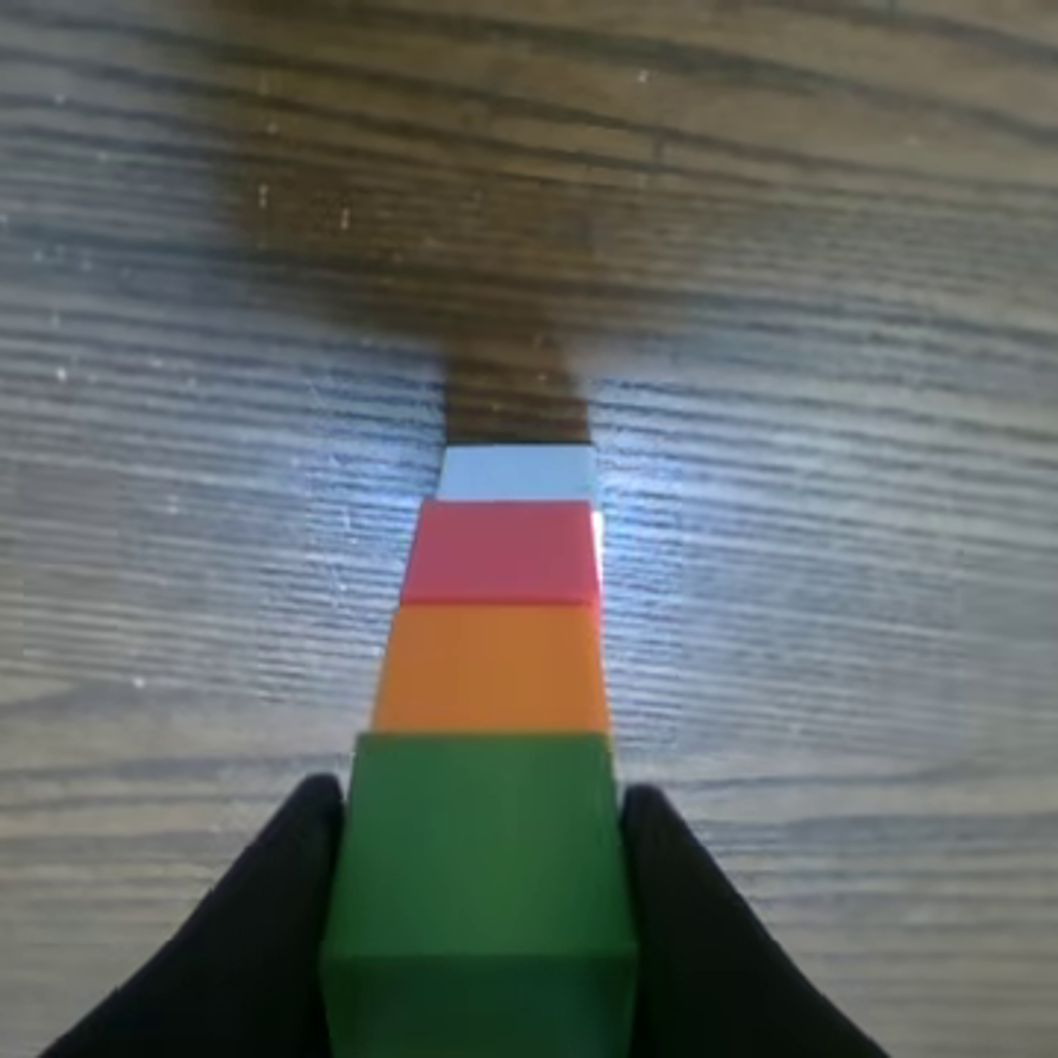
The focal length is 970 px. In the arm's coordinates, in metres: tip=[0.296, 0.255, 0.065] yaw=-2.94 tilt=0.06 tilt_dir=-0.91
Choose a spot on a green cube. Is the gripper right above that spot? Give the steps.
Green cube: at (477, 936)
Going straight down, the gripper lands at: (510, 511)
Offset right in the picture ≈ 0.000 m
Offset up in the picture ≈ 0.012 m (measured parallel to the ground, though from here the point appears below the landing spot)
Picture right, in the arm's axes = (cos(yaw), sin(yaw)) = (cos(-2.94), sin(-2.94)) = (-0.980, -0.200)
Picture up, in the arm's axes = (-sin(yaw), cos(yaw)) = (0.200, -0.980)
Move = offset right * picture right + offset up * picture up = 0.000 * (-0.980, -0.200) + 0.012 * (0.200, -0.980) = (0.002, -0.012) m
Goal = tip + move = (0.296, 0.255) + (0.002, -0.012) = (0.298, 0.243) m
Length of the move = sqrt(0.002^2 + (-0.012)^2) = 0.012 m
Lined up (within 0.02 m)? 0.012 < 0.02, so yes
